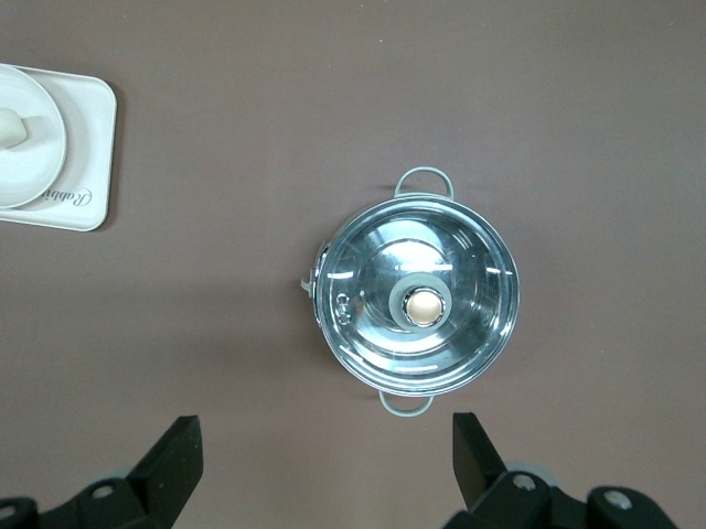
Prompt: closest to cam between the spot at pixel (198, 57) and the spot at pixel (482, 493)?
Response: The spot at pixel (482, 493) is nearer the lens.

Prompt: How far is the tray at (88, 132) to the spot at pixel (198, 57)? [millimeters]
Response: Looks like 191 mm.

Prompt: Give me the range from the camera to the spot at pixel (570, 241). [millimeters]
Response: I'd say 630 mm.

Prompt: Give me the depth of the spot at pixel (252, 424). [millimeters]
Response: Its depth is about 657 mm.

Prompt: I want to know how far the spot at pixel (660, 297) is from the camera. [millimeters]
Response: It's roughly 637 mm from the lens.

